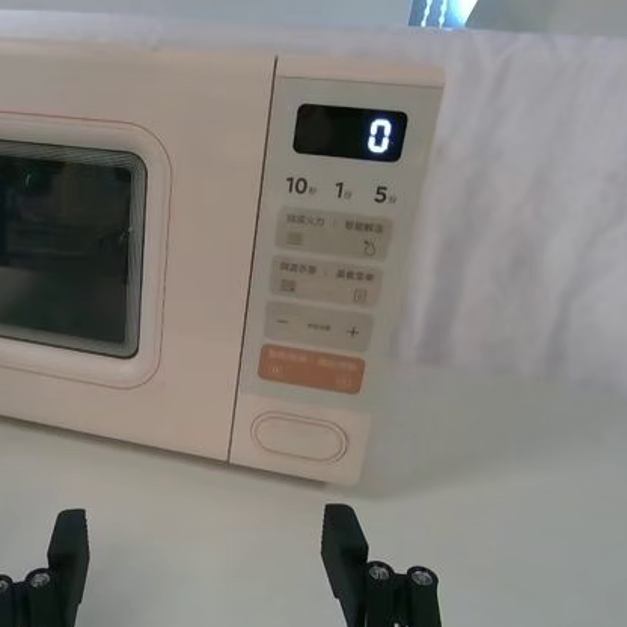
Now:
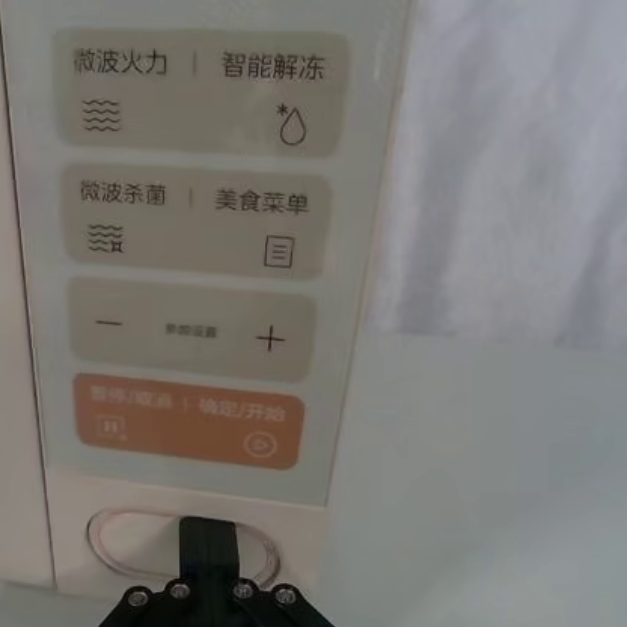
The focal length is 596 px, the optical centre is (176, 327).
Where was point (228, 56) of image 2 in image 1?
[347, 222]
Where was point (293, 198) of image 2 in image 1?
[367, 275]
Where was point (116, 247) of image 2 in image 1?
[292, 289]
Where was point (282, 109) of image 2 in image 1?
[366, 242]
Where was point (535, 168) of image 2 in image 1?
[515, 255]
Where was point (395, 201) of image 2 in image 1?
[417, 272]
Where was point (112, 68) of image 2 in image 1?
[301, 222]
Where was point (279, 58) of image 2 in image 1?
[366, 224]
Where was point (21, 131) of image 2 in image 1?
[260, 241]
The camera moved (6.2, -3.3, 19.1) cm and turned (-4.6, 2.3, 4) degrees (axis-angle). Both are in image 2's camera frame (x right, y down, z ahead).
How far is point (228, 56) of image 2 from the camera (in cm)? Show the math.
Same point in image 1: (347, 222)
Lens distortion: small
With the camera's turn undone = (347, 222) rotated by (4.6, -2.3, -4) degrees = (315, 162)
Parallax in y = 162 - 56 = 106 px
Pixels from centre = 162 - 327 = -165 px
Depth = (focal length * move down - pixels from centre * move ahead) / parallax = (596 * (-3.3) - (-165) * 19.1) / 106 = (-1966.8 - (-3151.5)) / 106 = 1184.7 / 106 = 11.2 cm
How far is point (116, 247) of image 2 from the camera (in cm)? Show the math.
Same point in image 1: (292, 289)
Lens distortion: small
With the camera's turn undone = (292, 289) rotated by (4.6, -2.3, -4) degrees = (264, 234)
Parallax in x = 264 - 116 = 148 px
Pixels from centre = 264 - 176 = 88 px
Depth = (focal length * move right - pixels from centre * move ahead) / parallax = (596 * 6.2 - 88 * 19.1) / 148 = (3695.2 - 1680.8) / 148 = 2014.4 / 148 = 13.6 cm
